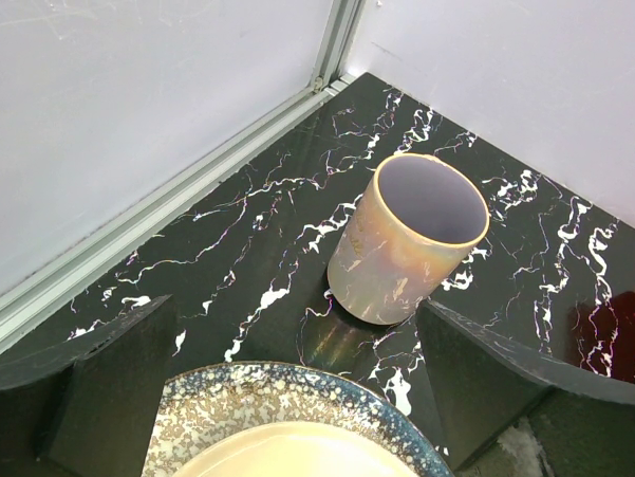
- When packing items in order from the camera's right side to its left side, would the gripper be packed before the mauve cup at (419,219)?
(A) no (B) yes
- (A) no
- If you push the mauve cup at (419,219) sideways from its left side, as seen from the camera, does it move toward the gripper or away from the gripper?
(A) away from the gripper (B) toward the gripper
- (A) away from the gripper
